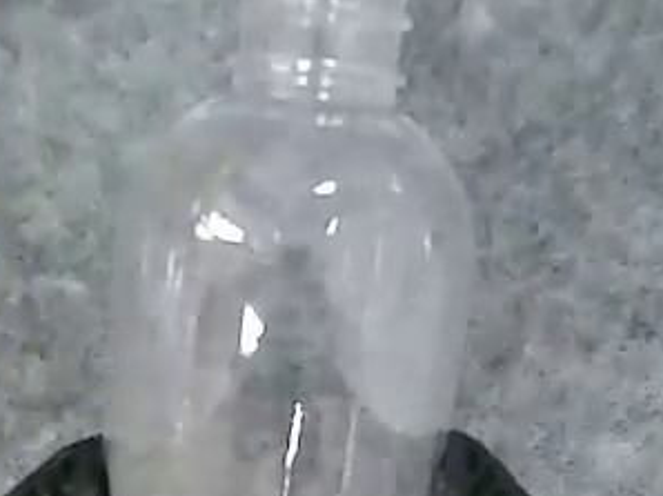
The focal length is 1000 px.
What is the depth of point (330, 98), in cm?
12.4
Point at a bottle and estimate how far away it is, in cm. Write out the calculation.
Pixel: (292, 276)
Opposite edges: (109, 393), (449, 420)
Size in pixels = √((449 − 109)² + (420 − 393)²) = 341 px
Actual size ≈ 4.7 cm
Distance from the camera = focal length × actual size ÷ size in pixels = 1000 × 4.7 ÷ 341 = 13.8 cm
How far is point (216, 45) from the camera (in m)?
0.13
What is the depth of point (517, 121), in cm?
13.6
